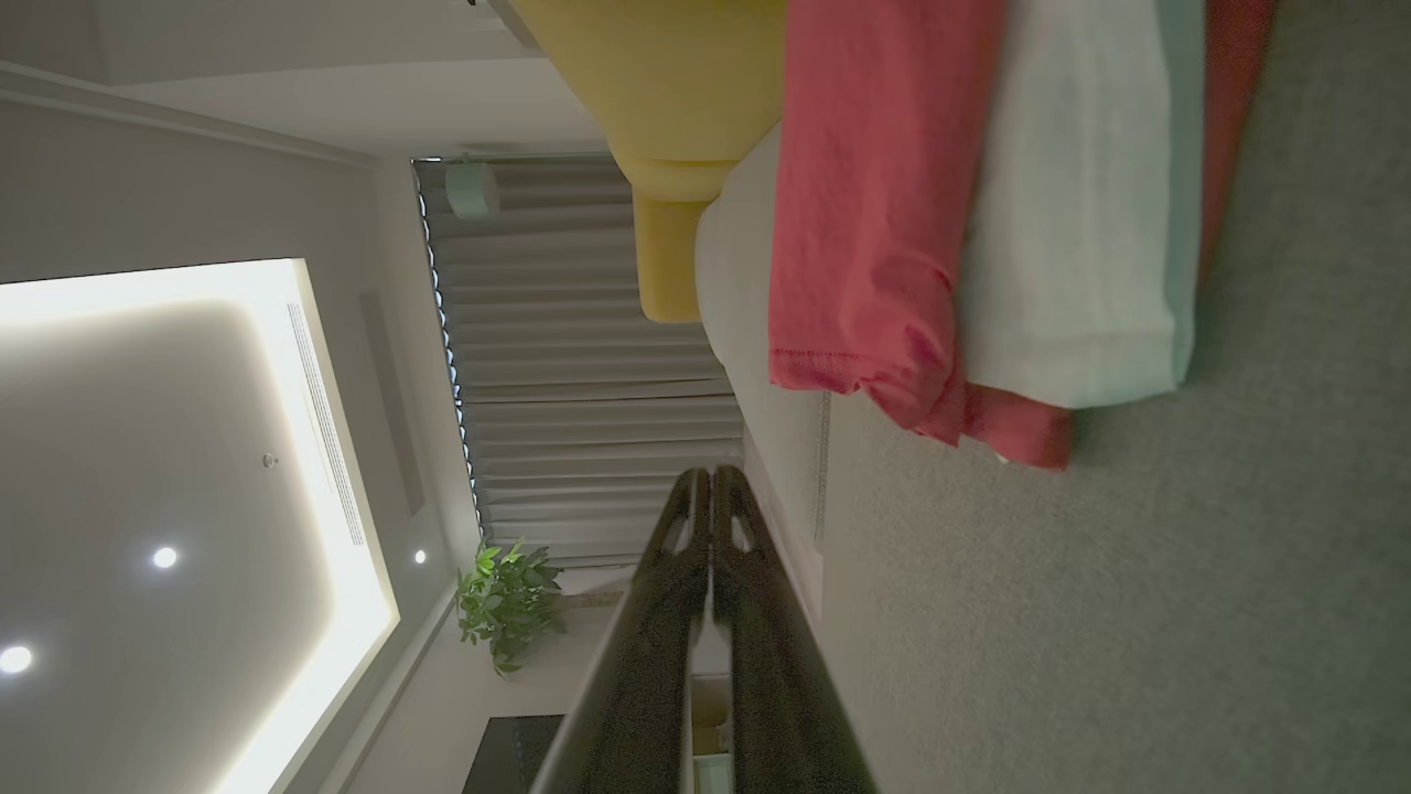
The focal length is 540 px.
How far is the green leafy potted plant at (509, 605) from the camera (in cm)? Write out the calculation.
True span: about 75.2 cm
Edges: (504, 550), (516, 670)
Span in the image = sqrt((516 - 504)^2 + (670 - 550)^2) = 121 px
Depth = focal length * true span / span in the image = 540 * 75.2 / 121 = 335.6 cm
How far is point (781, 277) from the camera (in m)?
0.223
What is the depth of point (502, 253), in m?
3.488
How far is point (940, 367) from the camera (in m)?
0.157
